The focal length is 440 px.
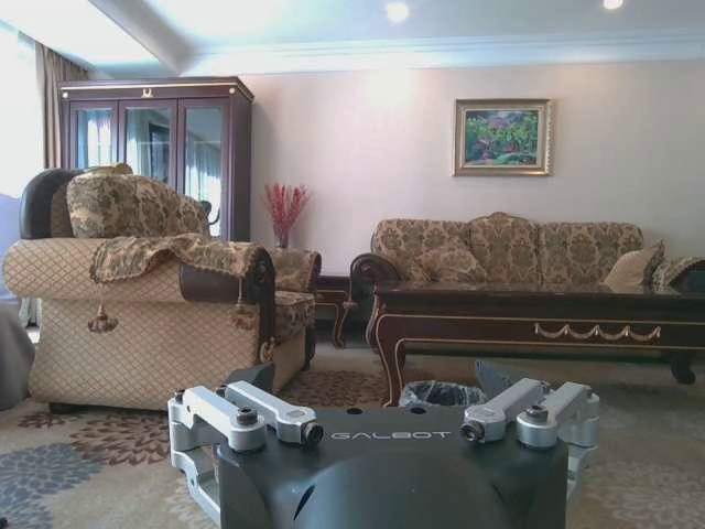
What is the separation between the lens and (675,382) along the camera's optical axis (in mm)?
2235

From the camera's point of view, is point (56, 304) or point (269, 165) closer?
point (56, 304)

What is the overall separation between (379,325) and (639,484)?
0.951 metres

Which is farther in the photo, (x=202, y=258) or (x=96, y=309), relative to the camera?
(x=96, y=309)

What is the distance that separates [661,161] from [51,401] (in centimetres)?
432.7

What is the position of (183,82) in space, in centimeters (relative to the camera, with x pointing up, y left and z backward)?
(151.2, 136.4, -346.4)

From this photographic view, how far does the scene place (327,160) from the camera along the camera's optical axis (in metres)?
3.805

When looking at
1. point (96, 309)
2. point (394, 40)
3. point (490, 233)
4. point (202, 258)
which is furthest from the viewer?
point (394, 40)

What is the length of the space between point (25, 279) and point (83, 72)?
3.289m

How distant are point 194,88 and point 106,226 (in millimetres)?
2289

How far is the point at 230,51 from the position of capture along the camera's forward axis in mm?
3885

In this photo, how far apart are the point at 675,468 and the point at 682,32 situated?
3705 mm

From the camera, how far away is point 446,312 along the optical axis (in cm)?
167.4

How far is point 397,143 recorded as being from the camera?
3.736 metres

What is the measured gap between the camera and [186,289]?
143.1cm

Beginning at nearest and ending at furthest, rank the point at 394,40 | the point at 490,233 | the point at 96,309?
the point at 96,309, the point at 490,233, the point at 394,40

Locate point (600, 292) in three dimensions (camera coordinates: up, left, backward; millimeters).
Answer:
(-82, -918, -1597)

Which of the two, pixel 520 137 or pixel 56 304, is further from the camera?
pixel 520 137

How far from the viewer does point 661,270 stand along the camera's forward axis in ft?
8.967

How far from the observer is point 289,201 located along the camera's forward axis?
3.765m

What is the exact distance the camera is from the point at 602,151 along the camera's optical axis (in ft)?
11.645

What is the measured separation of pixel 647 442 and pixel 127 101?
4.045 meters

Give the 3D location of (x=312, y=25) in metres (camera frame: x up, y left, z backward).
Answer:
(1.989, 0.333, -3.508)
